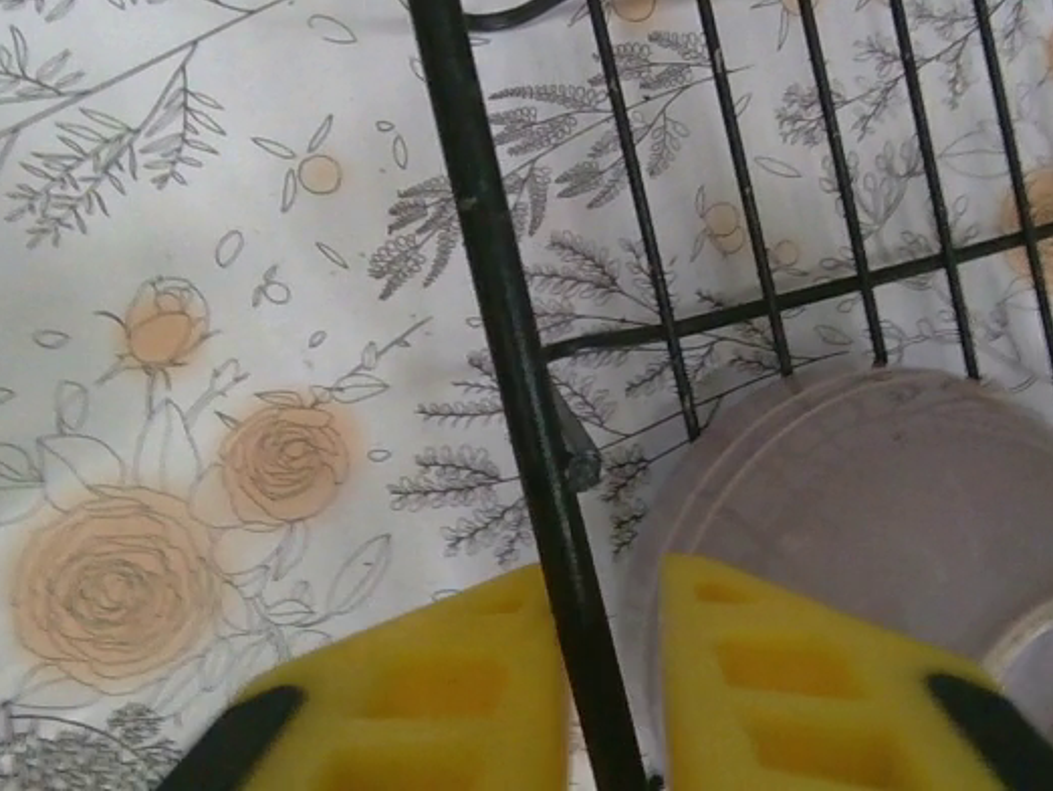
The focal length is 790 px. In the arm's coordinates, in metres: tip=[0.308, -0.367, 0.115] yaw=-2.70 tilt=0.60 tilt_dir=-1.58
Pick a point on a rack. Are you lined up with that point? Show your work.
Rack: at (555, 453)
Where the gripper would land if lowered straight down: (497, 486)
Offset right in the picture ≈ -0.011 m (measured parallel to the ground, though from here the point appears right of the landing spot)
Offset up in the picture ≈ 0.019 m
Picture right, in the arm's axes = (cos(yaw), sin(yaw)) = (cos(-2.70), sin(-2.70)) = (-0.904, -0.427)
Picture up, in the arm's axes = (-sin(yaw), cos(yaw)) = (0.427, -0.904)
Move = offset right × picture right + offset up × picture up = -0.011 × (-0.904, -0.427) + 0.019 × (0.427, -0.904) = (0.018, -0.012) m
Goal = tip + move = (0.308, -0.367) + (0.018, -0.012) = (0.326, -0.379) m
Length of the move = √(0.018² + (-0.012)²) = 0.022 m
Lined up (within 0.02 m)? 0.022 ≥ 0.02, so no
